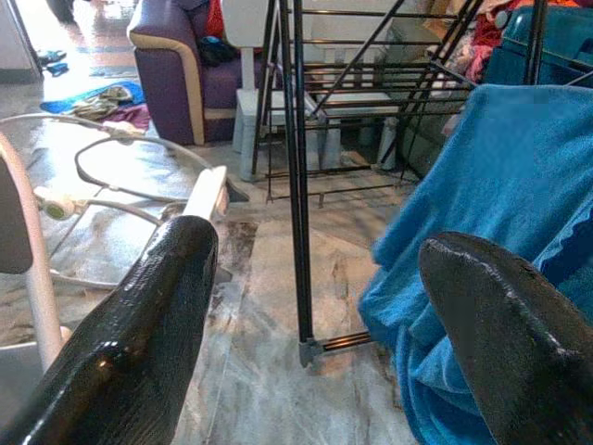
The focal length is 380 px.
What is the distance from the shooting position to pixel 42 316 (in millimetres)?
352

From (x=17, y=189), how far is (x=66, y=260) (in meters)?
0.843

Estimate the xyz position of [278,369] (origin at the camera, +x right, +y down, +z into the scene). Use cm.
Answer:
(-4.8, 33.7, 85.6)

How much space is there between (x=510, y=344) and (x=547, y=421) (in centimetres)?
1.2

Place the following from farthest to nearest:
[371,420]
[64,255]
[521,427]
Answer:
1. [64,255]
2. [371,420]
3. [521,427]

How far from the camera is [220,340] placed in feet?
2.949

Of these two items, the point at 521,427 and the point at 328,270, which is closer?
the point at 521,427

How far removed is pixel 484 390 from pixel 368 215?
4.109 ft

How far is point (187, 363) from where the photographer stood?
0.258 feet

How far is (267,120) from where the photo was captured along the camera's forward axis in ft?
3.704

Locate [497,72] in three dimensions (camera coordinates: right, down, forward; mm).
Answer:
(529, -399, 1005)

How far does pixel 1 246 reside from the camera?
0.327m

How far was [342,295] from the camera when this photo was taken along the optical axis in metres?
1.036

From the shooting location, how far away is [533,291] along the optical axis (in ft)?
0.219

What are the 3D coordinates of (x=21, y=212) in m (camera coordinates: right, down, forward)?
(-0.244, -0.008, 0.329)

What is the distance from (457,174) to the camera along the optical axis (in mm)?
407

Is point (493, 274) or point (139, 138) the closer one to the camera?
point (493, 274)

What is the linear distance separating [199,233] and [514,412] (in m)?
0.074

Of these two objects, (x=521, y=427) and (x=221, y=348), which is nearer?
(x=521, y=427)

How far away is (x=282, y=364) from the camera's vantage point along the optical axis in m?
0.866

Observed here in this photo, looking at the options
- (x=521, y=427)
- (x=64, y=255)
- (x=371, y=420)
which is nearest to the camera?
(x=521, y=427)

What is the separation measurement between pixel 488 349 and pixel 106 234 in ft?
4.073

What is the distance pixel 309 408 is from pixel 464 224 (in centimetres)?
57.6
